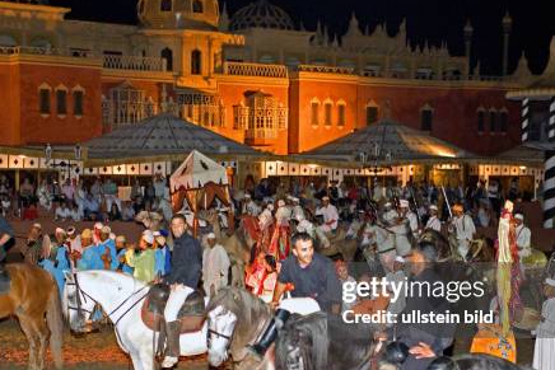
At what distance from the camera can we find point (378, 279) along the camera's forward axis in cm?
1278

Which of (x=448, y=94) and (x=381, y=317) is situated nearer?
(x=381, y=317)

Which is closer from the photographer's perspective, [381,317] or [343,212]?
[381,317]

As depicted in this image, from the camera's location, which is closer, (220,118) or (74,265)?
(74,265)

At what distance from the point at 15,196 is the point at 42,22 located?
69.1 feet

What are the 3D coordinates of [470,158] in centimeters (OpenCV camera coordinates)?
(897, -124, 4026)

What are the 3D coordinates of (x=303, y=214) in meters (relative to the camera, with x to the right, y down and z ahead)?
(0.56, 0.63, 18.59)

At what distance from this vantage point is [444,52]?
206ft

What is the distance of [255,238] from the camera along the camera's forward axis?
16656mm

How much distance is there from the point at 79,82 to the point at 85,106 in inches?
48.3

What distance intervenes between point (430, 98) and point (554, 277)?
44.7 m

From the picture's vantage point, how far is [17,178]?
3566 centimetres

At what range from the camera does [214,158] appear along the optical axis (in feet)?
108

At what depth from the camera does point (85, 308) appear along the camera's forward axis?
10.5 meters

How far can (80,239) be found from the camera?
1508cm

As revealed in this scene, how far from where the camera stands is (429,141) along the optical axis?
1556 inches

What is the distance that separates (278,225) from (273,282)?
2.89 m

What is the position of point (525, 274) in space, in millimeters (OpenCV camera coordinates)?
(3983, 1435, 13871)

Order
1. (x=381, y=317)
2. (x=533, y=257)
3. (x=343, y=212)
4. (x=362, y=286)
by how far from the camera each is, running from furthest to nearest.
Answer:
(x=343, y=212) > (x=533, y=257) > (x=362, y=286) > (x=381, y=317)

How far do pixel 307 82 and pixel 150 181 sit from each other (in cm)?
1781

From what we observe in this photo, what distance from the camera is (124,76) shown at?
44.9 m

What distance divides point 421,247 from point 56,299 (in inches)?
251

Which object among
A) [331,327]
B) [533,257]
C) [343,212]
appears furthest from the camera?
[343,212]
